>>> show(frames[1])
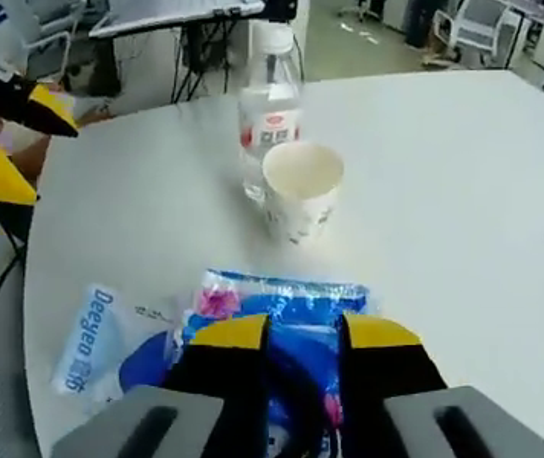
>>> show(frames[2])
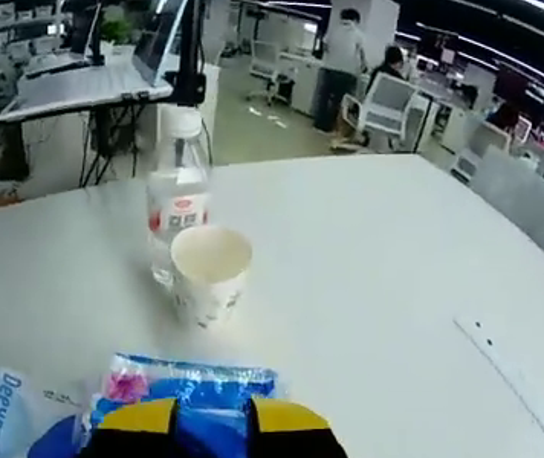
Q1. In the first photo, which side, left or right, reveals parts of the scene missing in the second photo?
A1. left

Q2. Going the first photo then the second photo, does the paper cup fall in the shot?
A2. yes

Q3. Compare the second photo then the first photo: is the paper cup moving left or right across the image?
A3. right

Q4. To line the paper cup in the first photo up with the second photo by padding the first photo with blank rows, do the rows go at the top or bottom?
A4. top

